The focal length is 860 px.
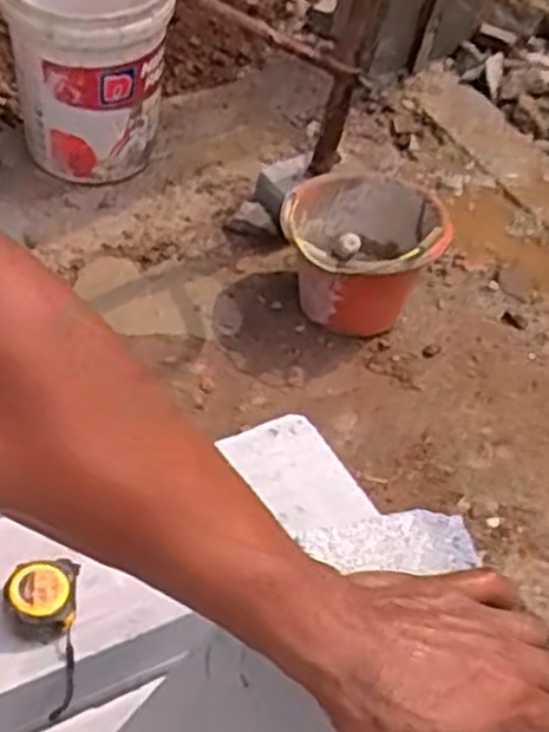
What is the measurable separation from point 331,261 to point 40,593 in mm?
768

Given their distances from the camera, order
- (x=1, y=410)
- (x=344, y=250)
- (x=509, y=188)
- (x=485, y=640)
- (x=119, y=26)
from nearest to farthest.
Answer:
(x=1, y=410)
(x=485, y=640)
(x=344, y=250)
(x=119, y=26)
(x=509, y=188)

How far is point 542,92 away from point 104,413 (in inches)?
84.11

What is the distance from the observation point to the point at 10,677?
0.868 m

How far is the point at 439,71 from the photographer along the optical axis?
2.275 metres

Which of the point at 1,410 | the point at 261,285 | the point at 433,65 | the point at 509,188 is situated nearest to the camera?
the point at 1,410

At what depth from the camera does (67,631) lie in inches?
35.40

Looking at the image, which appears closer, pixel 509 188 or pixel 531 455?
pixel 531 455

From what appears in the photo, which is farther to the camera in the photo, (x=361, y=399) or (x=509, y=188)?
(x=509, y=188)

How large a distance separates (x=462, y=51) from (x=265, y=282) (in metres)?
0.986

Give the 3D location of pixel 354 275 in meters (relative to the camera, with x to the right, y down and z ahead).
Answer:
(0.133, -0.151, 1.476)

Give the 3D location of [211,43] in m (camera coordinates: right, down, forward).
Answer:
(-0.165, -0.837, 2.269)

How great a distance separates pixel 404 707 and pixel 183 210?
1596 mm

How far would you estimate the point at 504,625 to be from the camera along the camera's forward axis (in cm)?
42.0

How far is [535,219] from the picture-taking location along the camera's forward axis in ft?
6.628

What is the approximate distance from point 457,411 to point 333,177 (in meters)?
0.508

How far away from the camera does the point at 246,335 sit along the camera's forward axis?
1621 millimetres

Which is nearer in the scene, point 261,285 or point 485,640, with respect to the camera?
point 485,640

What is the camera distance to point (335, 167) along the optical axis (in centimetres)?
176.8

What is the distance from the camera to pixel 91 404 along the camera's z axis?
294 mm

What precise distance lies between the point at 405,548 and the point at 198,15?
2124 millimetres

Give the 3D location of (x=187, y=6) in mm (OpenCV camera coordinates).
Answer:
(-234, -951, 2312)

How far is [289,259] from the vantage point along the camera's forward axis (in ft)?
5.730
